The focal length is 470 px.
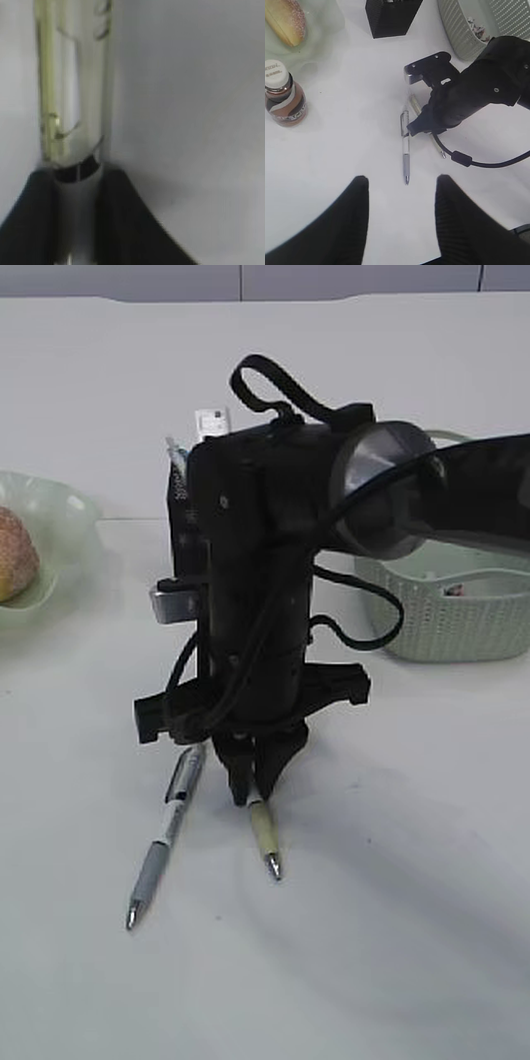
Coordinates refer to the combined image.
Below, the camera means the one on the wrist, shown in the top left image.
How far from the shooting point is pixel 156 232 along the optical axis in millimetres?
90

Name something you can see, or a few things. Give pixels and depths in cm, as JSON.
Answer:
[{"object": "yellow-green pen", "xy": [76, 79], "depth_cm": 9.7}]

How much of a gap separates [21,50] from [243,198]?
0.066 m

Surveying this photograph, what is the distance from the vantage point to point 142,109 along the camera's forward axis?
112 mm

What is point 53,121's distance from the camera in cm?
10.2

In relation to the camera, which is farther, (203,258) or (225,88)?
(203,258)

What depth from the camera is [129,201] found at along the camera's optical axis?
101 mm

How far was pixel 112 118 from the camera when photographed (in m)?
0.113

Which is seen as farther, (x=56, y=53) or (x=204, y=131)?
(x=204, y=131)

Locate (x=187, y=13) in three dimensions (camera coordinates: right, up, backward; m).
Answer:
(0.012, 0.025, -0.102)

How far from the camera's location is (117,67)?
0.349ft

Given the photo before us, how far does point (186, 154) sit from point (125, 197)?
23mm

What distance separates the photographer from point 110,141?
115mm

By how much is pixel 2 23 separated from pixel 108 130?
0.115ft

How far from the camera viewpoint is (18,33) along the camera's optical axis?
101mm

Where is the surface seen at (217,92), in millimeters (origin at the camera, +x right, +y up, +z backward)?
(19, 9, -111)

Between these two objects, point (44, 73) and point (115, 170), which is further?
point (115, 170)

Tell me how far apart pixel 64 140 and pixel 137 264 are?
3.4 cm
